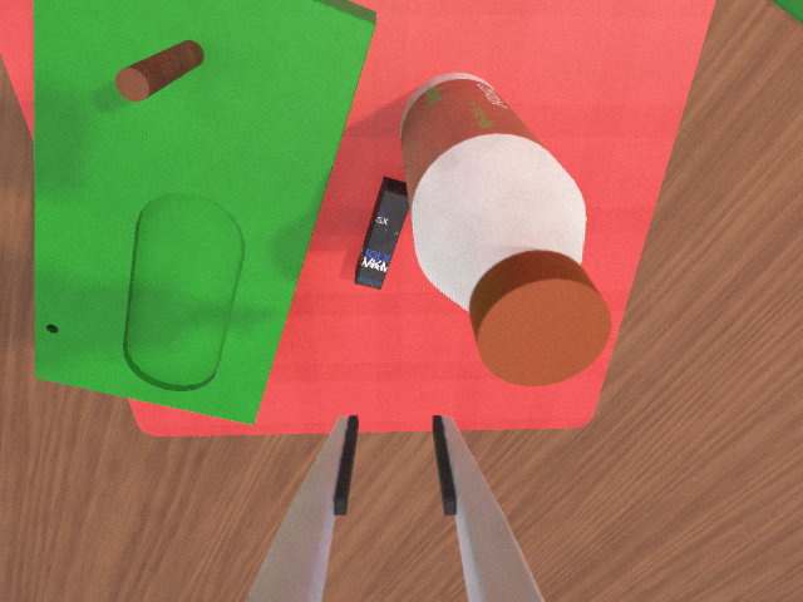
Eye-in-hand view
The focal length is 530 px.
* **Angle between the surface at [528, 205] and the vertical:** 21°
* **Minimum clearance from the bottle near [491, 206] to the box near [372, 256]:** 0.3 inches
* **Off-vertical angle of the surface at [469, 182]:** 22°
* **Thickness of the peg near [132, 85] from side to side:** 0.3 inches
